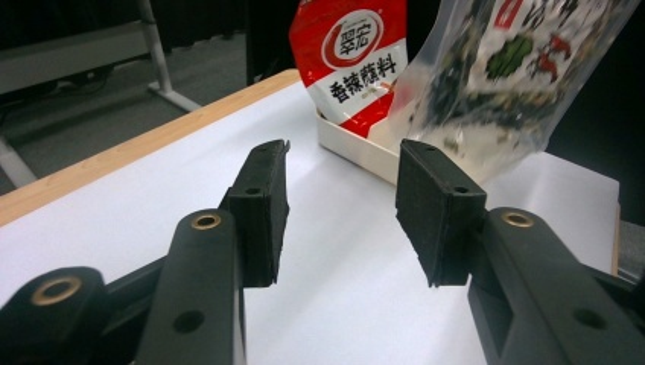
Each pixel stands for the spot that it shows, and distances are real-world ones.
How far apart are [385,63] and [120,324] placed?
43.1cm

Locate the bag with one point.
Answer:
(502,75)

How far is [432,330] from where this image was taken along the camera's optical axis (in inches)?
10.83

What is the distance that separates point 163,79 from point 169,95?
0.082 metres

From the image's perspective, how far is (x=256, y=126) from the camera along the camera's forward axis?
1.592ft

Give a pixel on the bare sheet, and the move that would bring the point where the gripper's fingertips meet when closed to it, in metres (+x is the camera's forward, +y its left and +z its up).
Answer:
(343, 257), offset (0.213, -0.015, -0.077)

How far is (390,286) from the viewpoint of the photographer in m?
0.300

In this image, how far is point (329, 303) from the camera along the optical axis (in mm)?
283

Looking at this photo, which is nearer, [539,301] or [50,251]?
[539,301]

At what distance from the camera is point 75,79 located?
70.05 inches

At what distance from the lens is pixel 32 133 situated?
4.883 ft

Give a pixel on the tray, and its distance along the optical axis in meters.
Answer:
(358, 149), 0.405 meters

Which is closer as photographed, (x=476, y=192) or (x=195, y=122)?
(x=476, y=192)

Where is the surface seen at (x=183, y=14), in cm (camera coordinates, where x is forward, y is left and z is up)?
(219.2, 93.1, 112.7)

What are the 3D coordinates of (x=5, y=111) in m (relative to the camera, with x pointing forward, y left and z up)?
(1.589, 1.536, 0.345)

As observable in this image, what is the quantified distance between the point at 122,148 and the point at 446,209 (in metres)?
0.482

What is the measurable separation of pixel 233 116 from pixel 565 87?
0.411m

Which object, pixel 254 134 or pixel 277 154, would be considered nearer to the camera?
pixel 277 154

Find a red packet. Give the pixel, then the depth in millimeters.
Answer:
(353, 61), 409 millimeters

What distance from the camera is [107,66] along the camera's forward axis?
186.9 centimetres

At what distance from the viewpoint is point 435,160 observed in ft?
0.318
